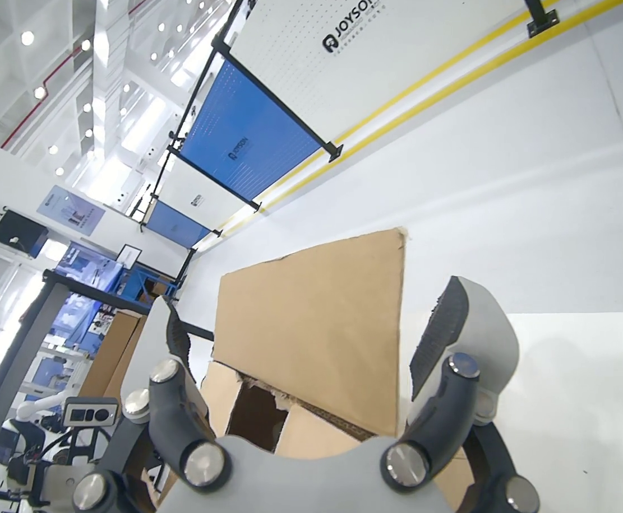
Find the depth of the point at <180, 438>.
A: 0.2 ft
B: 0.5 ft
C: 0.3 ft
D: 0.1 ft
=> A: 0.2 ft
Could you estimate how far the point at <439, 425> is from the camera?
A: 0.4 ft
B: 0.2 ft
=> B: 0.2 ft
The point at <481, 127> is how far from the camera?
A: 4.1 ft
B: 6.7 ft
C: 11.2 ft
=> A: 4.1 ft
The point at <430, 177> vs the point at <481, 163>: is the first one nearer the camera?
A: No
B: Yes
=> A: No
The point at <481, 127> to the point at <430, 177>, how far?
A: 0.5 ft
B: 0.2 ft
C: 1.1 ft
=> C: 1.1 ft
